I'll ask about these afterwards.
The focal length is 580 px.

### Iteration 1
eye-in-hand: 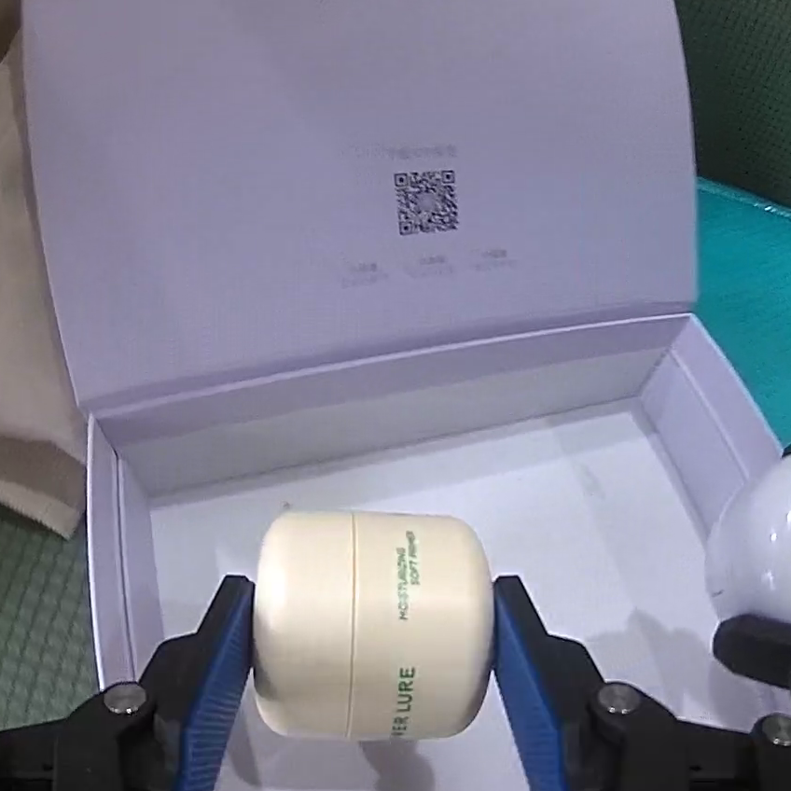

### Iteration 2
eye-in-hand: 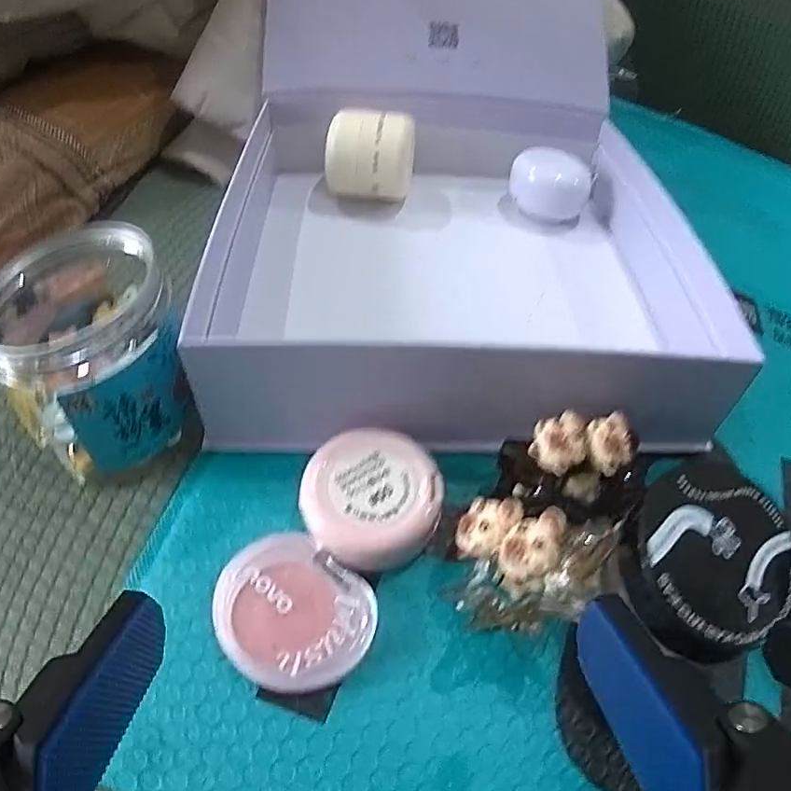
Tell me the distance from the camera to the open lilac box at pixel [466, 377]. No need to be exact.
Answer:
roughly 191 mm
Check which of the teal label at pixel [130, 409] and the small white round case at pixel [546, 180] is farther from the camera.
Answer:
the small white round case
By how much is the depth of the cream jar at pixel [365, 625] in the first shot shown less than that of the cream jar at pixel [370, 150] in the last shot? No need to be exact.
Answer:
187 mm

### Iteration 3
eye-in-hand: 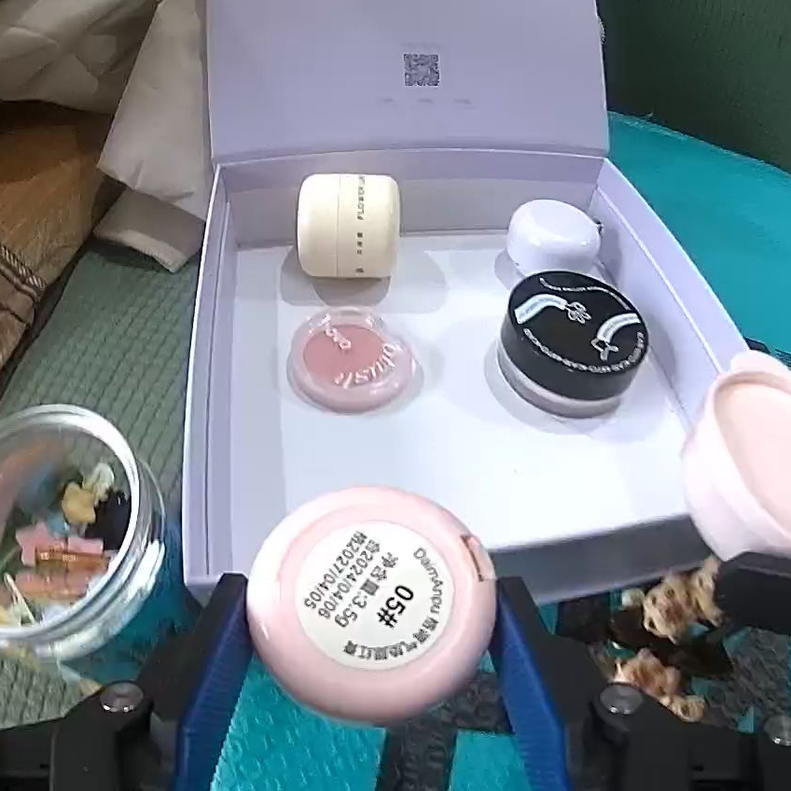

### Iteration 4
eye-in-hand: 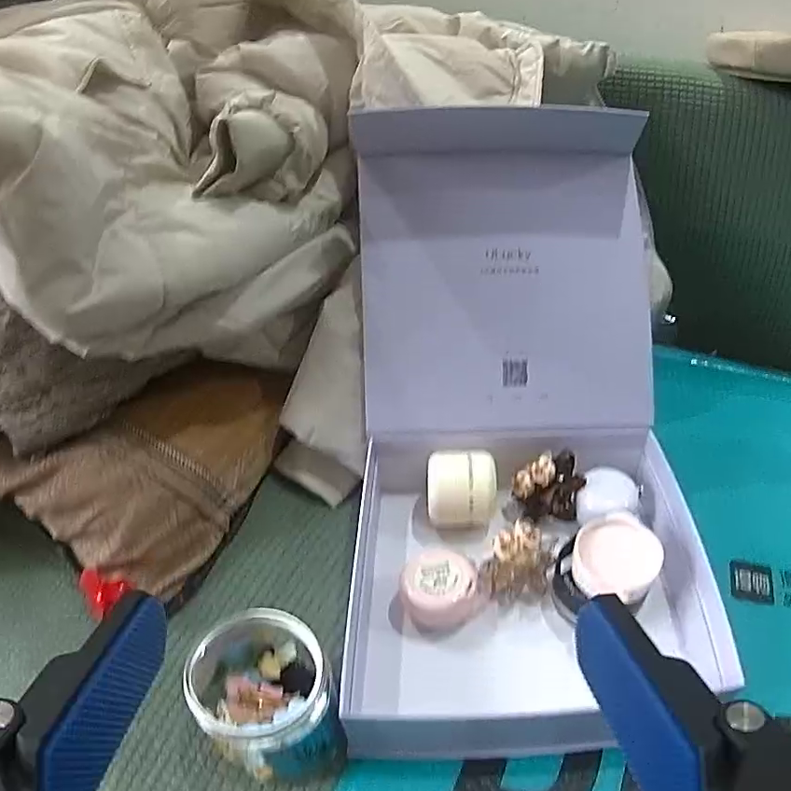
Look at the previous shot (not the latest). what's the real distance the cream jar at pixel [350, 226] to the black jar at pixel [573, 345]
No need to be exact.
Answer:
roughly 111 mm
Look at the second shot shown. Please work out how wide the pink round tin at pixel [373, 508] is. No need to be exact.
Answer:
roughly 49 mm
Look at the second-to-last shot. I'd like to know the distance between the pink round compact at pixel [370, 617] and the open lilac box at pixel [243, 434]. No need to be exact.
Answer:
roughly 146 mm
